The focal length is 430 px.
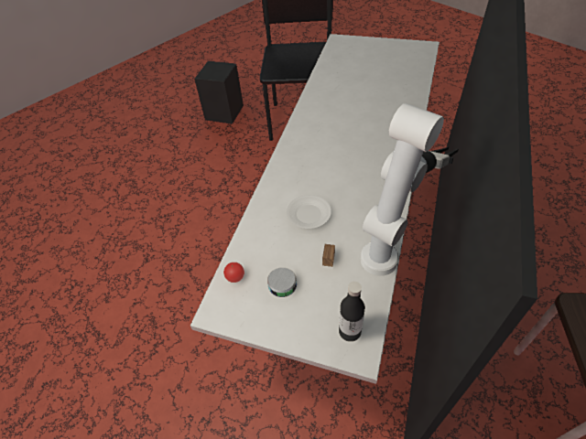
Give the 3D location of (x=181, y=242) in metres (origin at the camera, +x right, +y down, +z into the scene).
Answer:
(-0.619, 0.131, 2.365)

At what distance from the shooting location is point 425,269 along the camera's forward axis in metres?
2.181

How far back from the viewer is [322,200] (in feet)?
4.754

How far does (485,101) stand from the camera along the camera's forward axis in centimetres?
138.0

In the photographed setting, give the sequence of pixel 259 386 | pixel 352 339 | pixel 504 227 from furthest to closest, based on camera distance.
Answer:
pixel 259 386, pixel 352 339, pixel 504 227

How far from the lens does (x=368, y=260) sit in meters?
1.267

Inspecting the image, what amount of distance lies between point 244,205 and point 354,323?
155.3cm

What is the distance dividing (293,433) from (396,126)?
132.2 centimetres

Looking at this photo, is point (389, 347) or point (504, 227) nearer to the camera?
point (504, 227)

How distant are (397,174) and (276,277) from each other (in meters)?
0.455

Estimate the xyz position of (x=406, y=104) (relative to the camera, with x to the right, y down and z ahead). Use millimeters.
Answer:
(253, -257, 982)

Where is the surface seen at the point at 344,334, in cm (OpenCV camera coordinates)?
(13.3, 29.8, 112.6)

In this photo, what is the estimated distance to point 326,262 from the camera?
1.288m

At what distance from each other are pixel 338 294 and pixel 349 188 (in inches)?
16.36

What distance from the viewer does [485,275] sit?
89.7cm

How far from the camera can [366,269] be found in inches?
50.16

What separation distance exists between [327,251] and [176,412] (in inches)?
41.83

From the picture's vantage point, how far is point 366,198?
1468 millimetres

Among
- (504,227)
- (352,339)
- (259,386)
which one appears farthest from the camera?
(259,386)

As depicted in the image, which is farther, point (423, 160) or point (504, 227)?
point (423, 160)

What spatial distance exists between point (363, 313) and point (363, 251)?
0.275 meters

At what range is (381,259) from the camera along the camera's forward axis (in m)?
1.242
